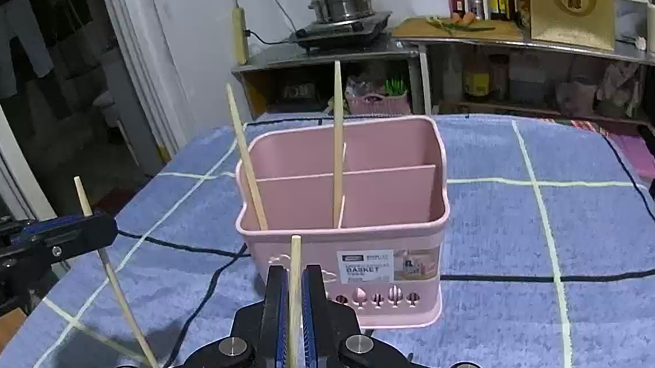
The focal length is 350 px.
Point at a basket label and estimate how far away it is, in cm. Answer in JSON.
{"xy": [387, 265], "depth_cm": 22.8}
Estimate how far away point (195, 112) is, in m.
1.256
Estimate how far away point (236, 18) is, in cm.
126.8
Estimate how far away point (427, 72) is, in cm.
105.8
